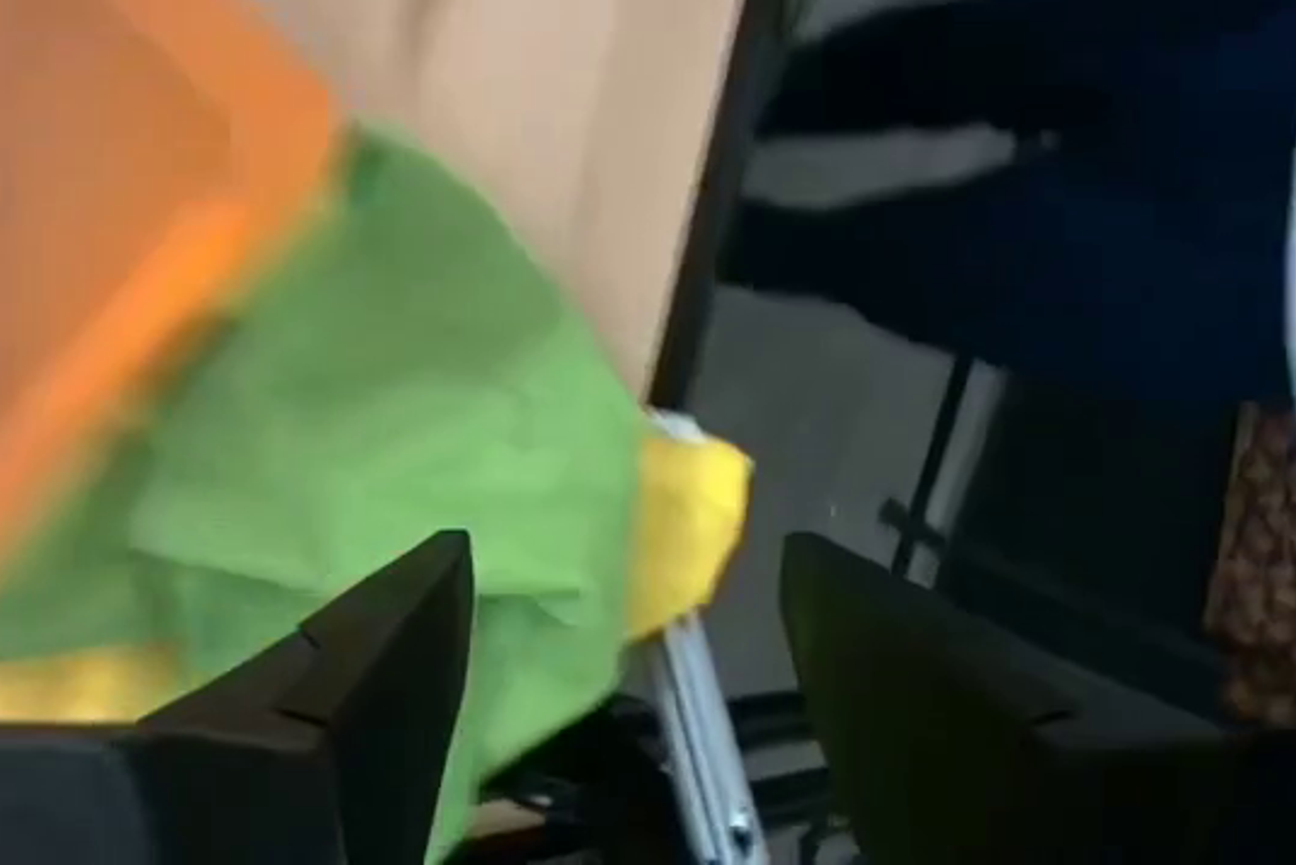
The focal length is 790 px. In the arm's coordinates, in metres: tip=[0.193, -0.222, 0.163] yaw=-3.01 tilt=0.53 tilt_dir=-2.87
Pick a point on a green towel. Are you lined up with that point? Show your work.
Green towel: pixel (400, 405)
Spot straight below the gripper: (361, 390)
Error right in the image: about 0.009 m
Error up in the image: about -0.005 m
Image right, in the arm's axes = (cos(yaw), sin(yaw)) = (cos(-3.01), sin(-3.01)) = (-0.991, -0.131)
Image up, in the arm's axes = (-sin(yaw), cos(yaw)) = (0.131, -0.991)
Move = error right * image right + error up * image up = 0.009 * (-0.991, -0.131) + (-0.005) * (0.131, -0.991) = (-0.010, 0.004) m
New position = tip + move = (0.193, -0.222) + (-0.010, 0.004) = (0.183, -0.218) m
Length of the move = sqrt((-0.010)^2 + 0.004^2) = 0.011 m
Lined up (within 0.02 m)? 0.011 < 0.02, so yes
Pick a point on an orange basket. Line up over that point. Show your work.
Orange basket: pixel (61, 146)
Spot straight below the gripper: (361, 390)
Error right in the image: about -0.066 m
Error up in the image: about 0.067 m
Image right, in the arm's axes = (cos(yaw), sin(yaw)) = (cos(-3.01), sin(-3.01)) = (-0.991, -0.131)
Image up, in the arm's axes = (-sin(yaw), cos(yaw)) = (0.131, -0.991)
Move = error right * image right + error up * image up = -0.066 * (-0.991, -0.131) + 0.067 * (0.131, -0.991) = (0.074, -0.058) m
New position = tip + move = (0.193, -0.222) + (0.074, -0.058) = (0.267, -0.280) m
Length of the move = sqrt(0.074^2 + (-0.058)^2) = 0.094 m
Lined up to begin with (within 0.02 m)? 0.094 >= 0.02, so no
